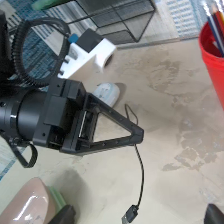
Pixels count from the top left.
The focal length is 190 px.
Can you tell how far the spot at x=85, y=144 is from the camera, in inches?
8.3 in from the camera.

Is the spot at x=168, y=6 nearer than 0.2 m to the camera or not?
No.

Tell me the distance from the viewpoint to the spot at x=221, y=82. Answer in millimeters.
Close to 208 mm.

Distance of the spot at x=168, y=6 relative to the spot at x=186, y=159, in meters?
0.411 m

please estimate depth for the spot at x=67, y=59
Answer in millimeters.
The depth is 242 mm.

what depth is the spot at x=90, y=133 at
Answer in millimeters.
Looks like 218 mm.

